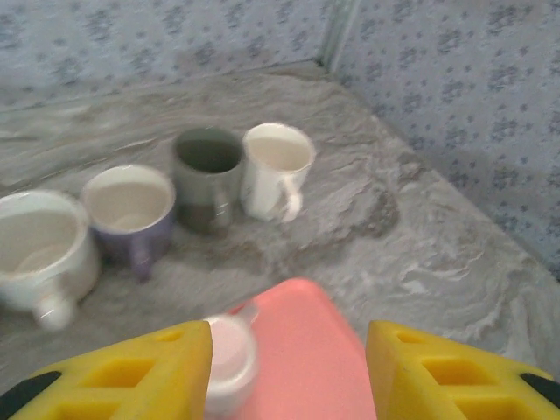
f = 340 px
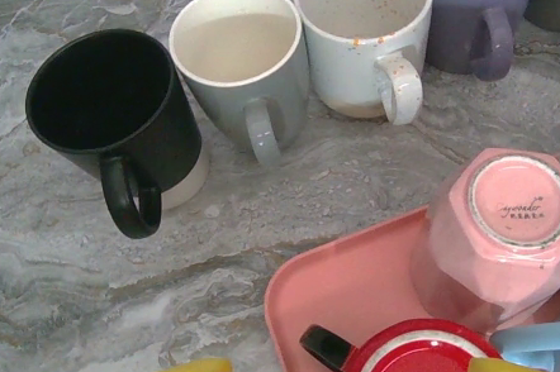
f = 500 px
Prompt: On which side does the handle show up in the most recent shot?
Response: left

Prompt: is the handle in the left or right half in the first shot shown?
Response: left

